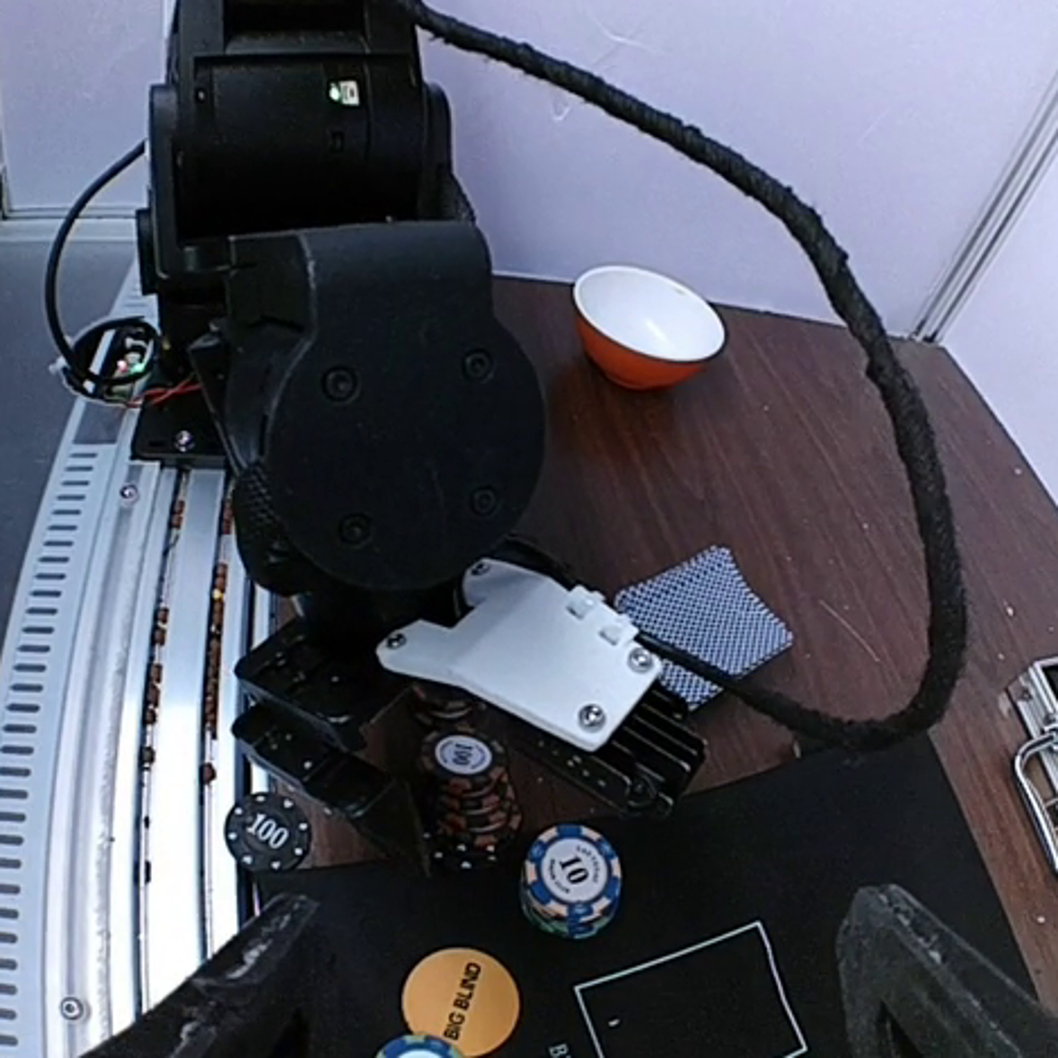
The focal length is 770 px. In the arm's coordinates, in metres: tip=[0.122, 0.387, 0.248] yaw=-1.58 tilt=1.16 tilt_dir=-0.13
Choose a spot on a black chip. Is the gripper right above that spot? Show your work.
Black chip: pixel (267, 829)
Where the gripper would land: (430, 1040)
Offset right in the image ≈ -0.078 m
Offset up in the image ≈ 0.084 m
Image right, in the arm's axes = (cos(yaw), sin(yaw)) = (cos(-1.58), sin(-1.58)) = (-0.009, -1.000)
Image up, in the arm's axes = (-sin(yaw), cos(yaw)) = (1.000, -0.009)
Move = offset right × image right + offset up × image up = -0.078 × (-0.009, -1.000) + 0.084 × (1.000, -0.009) = (0.085, 0.077) m
Target = tip + move = (0.122, 0.387) + (0.085, 0.077) = (0.207, 0.464) m
Distance to move = √(0.085² + 0.077²) = 0.115 m
Lined up (within 0.02 m)? 0.115 ≥ 0.02, so no
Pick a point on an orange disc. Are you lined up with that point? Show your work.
Orange disc: pixel (459, 998)
Where the gripper would land: (430, 1040)
Offset right in the image ≈ 0.011 m
Offset up in the image ≈ 0.020 m
Image right, in the arm's axes = (cos(yaw), sin(yaw)) = (cos(-1.58), sin(-1.58)) = (-0.009, -1.000)
Image up, in the arm's axes = (-sin(yaw), cos(yaw)) = (1.000, -0.009)
Move = offset right × image right + offset up × image up = 0.011 × (-0.009, -1.000) + 0.020 × (1.000, -0.009) = (0.020, -0.011) m
Target = tip + move = (0.122, 0.387) + (0.020, -0.011) = (0.142, 0.376) m
Distance to move = √(0.020² + (-0.011)²) = 0.023 m
Lined up (within 0.02 m)? 0.023 ≥ 0.02, so no
